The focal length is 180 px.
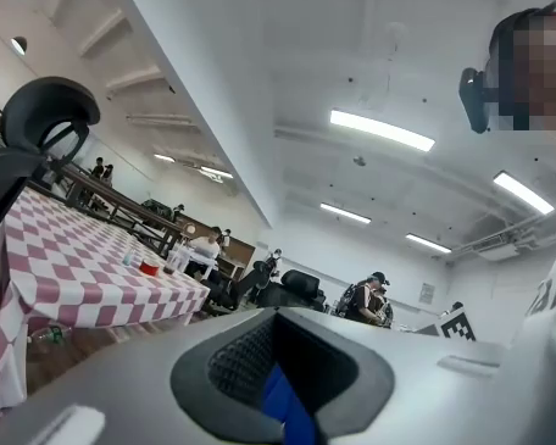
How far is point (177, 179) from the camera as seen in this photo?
20.649 feet

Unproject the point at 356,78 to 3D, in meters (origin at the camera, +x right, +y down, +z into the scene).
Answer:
(1.099, -1.995, 2.050)

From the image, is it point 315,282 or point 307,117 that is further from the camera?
point 307,117

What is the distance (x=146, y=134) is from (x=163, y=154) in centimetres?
93.0

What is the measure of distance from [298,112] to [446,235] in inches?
189.25

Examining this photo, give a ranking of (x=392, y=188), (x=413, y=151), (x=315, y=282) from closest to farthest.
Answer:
(x=315, y=282) → (x=413, y=151) → (x=392, y=188)

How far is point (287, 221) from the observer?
557.5cm

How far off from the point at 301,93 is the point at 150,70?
327.0 centimetres

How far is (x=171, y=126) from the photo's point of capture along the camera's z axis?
4.638 m

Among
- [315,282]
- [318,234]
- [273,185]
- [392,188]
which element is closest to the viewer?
[315,282]

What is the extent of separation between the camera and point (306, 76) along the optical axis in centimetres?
231.1

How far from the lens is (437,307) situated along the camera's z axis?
4121 millimetres

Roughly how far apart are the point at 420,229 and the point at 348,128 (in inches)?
137.29

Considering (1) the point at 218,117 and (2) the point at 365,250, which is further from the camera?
(2) the point at 365,250

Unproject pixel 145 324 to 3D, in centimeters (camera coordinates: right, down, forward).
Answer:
(-127.0, 99.7, 141.3)

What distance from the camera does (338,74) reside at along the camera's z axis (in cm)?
211.3

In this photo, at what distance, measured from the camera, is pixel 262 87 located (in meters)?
2.504

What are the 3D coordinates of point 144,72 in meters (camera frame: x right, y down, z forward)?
(-2.908, -3.279, 2.772)

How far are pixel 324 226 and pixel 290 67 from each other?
4.109 metres

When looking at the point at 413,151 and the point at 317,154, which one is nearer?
the point at 413,151

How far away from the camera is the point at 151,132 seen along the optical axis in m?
5.165

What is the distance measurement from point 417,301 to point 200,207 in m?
7.320

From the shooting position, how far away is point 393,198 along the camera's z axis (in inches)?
149.17
